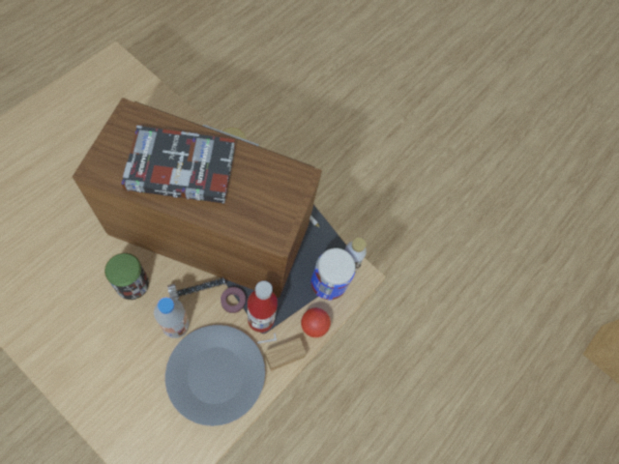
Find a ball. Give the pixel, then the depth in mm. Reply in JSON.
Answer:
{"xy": [315, 322], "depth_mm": 1158}

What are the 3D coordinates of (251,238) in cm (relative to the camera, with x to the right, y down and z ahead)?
(-10.7, 1.2, 100.0)

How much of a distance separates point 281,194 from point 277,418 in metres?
0.976

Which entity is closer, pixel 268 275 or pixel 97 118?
pixel 268 275

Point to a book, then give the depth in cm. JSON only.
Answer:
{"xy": [179, 164], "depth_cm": 101.7}

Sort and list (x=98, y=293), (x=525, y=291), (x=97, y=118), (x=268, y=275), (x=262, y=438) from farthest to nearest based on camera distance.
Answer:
(x=525, y=291), (x=262, y=438), (x=97, y=118), (x=98, y=293), (x=268, y=275)

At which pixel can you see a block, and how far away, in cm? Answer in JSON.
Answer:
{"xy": [284, 354], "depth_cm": 115.2}

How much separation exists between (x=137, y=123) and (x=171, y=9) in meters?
1.535

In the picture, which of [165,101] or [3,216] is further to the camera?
[165,101]

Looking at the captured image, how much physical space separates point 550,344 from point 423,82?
1.204 metres

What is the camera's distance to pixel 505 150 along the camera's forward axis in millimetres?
2264

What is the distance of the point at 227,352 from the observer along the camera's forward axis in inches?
46.19

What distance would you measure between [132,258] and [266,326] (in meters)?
0.315

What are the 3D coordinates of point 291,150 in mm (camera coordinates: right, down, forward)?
(-72, -327, 2151)

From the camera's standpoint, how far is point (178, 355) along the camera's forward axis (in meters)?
1.148

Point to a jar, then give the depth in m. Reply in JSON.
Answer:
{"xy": [333, 274], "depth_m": 1.142}

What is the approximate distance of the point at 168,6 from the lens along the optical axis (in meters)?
2.377

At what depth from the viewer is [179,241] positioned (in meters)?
1.113

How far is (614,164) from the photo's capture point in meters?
2.295

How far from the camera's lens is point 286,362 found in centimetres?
115.2

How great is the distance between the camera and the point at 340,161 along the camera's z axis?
2.154 metres
